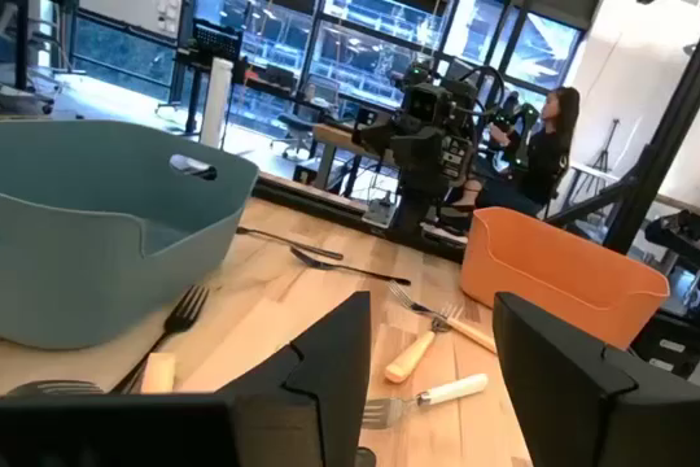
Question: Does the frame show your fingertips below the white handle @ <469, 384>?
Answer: No.

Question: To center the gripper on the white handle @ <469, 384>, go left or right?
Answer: My answer: right.

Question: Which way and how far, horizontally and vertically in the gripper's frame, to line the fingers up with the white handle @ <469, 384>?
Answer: Move the gripper 5.9 cm right and 20.7 cm down.

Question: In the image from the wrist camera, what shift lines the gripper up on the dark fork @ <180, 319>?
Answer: That's 19.8 cm left and 13.6 cm down.

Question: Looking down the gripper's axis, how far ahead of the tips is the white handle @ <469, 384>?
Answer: 22.4 cm more.

